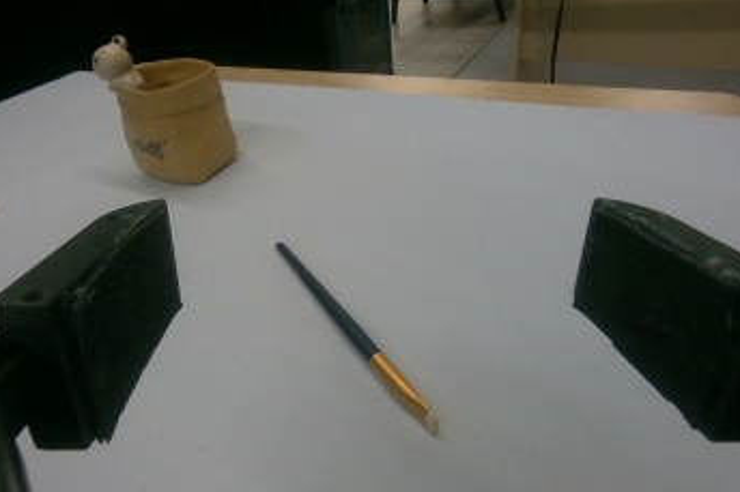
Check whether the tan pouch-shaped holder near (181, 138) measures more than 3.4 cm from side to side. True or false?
True.
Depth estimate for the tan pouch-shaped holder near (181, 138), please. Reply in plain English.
About 33.9 cm from the camera.
